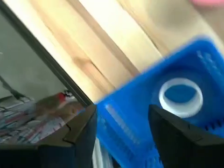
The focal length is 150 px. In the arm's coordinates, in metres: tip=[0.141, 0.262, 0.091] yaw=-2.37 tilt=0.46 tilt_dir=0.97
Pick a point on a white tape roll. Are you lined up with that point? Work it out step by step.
White tape roll: at (180, 97)
Spot straight below the gripper: (155, 66)
Gap right in the picture ~ 0.038 m
Gap up in the picture ~ -0.033 m
Picture right, in the arm's axes = (cos(yaw), sin(yaw)) = (cos(-2.37), sin(-2.37)) = (-0.717, -0.697)
Picture up, in the arm's axes = (-sin(yaw), cos(yaw)) = (0.697, -0.717)
Move = gap right * picture right + gap up * picture up = 0.038 * (-0.717, -0.697) + (-0.033) * (0.697, -0.717) = (-0.050, -0.003) m
Target = tip + move = (0.141, 0.262) + (-0.050, -0.003) = (0.091, 0.259) m
Distance to move = sqrt((-0.050)**2 + (-0.003)**2) = 0.050 m
Lined up (within 0.02 m)? 0.050 >= 0.02, so no
